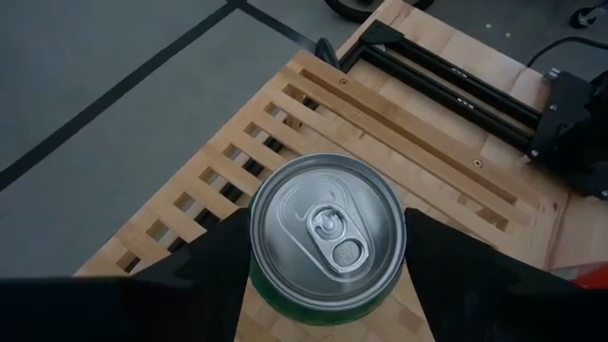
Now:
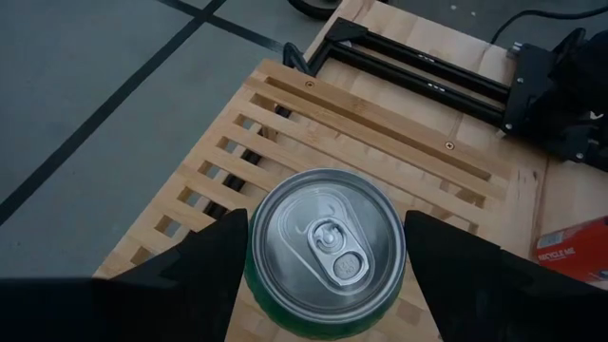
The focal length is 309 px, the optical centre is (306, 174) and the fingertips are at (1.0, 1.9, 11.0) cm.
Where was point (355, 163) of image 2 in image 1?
[375, 165]
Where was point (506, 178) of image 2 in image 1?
[533, 205]
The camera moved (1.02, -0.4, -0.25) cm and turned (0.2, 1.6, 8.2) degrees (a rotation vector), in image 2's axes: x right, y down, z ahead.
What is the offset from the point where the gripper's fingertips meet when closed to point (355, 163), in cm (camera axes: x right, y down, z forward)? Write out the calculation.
Match in image 1: (375, 165)
Lens distortion: small
Without the rotation = (375, 165) rotated by (-0.2, -1.6, -8.2) degrees = (364, 157)
Disparity in x = 364 - 355 = 9 px, too small to triangulate
Depth by eye ≈ 26.0 cm
Right of the camera = (x - centre x) * depth / focal length = (355 - 306) * 26.0 / 309 = 4.1 cm
Down from the camera = (y - centre y) * depth / focal length = (163 - 174) * 26.0 / 309 = -0.9 cm
From the fingertips = (right, down, depth) - fingertips = (4.1, -0.9, 26.0) - (1.0, 1.9, 11.0) = (3.1, -2.8, 15.0) cm
Between the fingers? no
